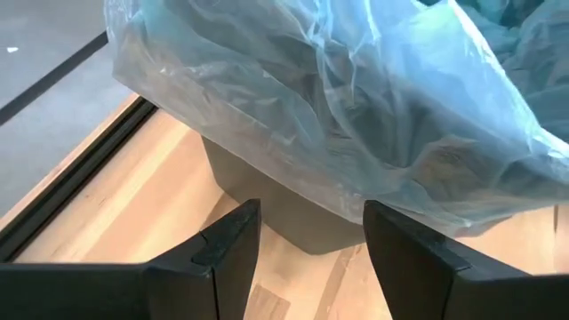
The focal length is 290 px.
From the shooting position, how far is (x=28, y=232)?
29.3cm

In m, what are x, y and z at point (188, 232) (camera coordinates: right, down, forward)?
(-0.114, 0.080, 0.330)

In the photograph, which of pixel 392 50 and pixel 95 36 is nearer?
pixel 392 50

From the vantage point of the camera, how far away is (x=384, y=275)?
87mm

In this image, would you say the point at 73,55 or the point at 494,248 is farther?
the point at 73,55

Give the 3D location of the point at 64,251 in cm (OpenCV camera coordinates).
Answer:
(-23.4, 9.2, 29.9)

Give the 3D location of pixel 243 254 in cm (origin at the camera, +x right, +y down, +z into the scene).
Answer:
(-1.2, 2.5, 7.9)

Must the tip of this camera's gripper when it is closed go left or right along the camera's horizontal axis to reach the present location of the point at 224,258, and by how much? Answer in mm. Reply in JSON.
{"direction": "left", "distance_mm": 24}

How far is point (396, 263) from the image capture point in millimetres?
79

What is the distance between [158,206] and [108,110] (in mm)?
1302

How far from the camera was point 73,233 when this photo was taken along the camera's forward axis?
30.7cm

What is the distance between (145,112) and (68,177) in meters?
0.117

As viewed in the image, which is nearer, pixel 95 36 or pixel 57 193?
pixel 57 193

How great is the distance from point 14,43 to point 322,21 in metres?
2.048

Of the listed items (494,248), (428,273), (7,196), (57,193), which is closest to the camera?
(428,273)

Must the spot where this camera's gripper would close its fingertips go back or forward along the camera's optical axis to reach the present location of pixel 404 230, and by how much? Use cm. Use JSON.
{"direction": "back", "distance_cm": 3.3}

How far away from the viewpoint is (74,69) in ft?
4.771

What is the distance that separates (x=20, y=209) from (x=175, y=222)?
0.509 ft

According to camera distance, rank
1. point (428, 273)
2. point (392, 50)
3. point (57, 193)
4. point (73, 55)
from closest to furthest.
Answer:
point (428, 273), point (392, 50), point (57, 193), point (73, 55)

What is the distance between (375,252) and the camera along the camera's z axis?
0.093 metres

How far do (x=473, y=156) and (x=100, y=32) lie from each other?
2010 mm

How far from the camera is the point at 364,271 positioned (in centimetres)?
34.9

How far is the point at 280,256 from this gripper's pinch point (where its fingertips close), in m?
0.248

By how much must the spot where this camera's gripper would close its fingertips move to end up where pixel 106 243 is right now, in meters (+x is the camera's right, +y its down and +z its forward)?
(-0.206, 0.068, 0.199)

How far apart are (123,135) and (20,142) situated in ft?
4.286

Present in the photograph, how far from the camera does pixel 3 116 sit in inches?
50.55

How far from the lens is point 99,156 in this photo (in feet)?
1.110
